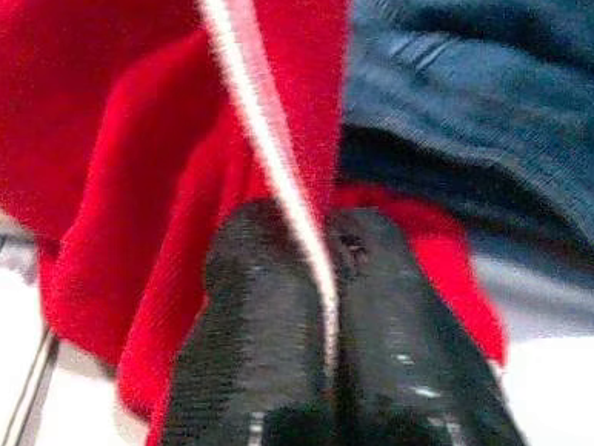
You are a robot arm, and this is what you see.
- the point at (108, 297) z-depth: 6.2 in.
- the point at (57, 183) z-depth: 6.4 in.
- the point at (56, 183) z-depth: 6.4 in.
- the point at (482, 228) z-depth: 7.5 in.
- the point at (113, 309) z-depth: 6.3 in.
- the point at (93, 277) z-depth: 6.1 in.
